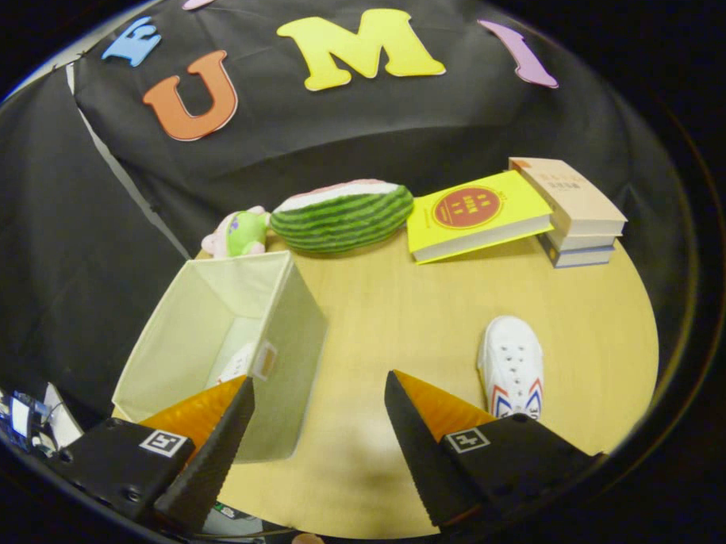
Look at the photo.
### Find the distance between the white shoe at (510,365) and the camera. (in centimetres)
about 25.1 centimetres

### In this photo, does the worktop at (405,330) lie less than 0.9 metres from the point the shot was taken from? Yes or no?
yes

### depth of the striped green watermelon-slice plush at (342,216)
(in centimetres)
about 44.5 centimetres

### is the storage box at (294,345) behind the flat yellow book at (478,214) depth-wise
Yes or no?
no

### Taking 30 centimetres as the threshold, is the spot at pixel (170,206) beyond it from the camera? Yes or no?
yes

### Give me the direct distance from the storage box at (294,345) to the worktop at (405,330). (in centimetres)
about 16.9 centimetres

